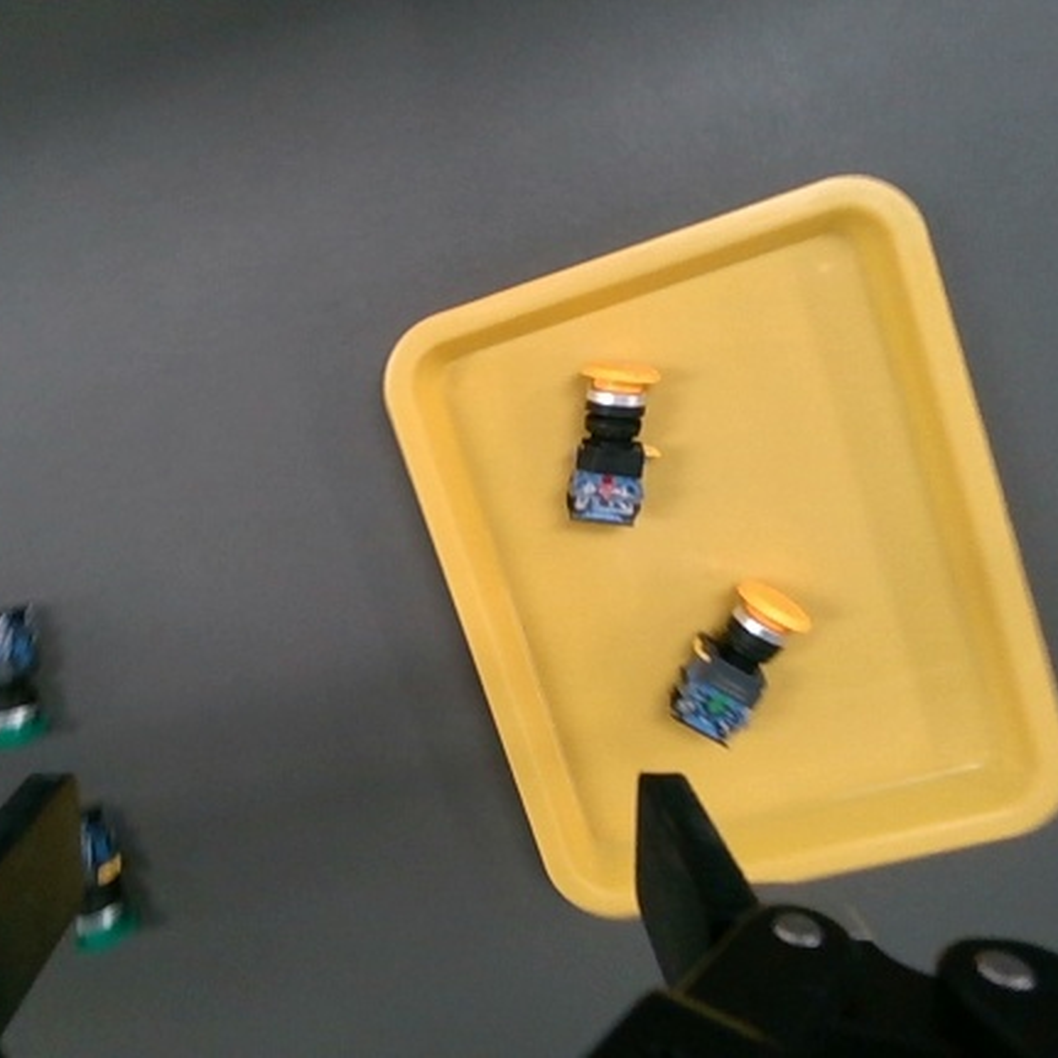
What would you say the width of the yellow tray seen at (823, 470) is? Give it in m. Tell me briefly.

The width of the yellow tray seen at (823, 470) is 0.269 metres.

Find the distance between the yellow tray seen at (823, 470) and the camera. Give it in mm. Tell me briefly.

The distance between the lens and the yellow tray seen at (823, 470) is 479 millimetres.

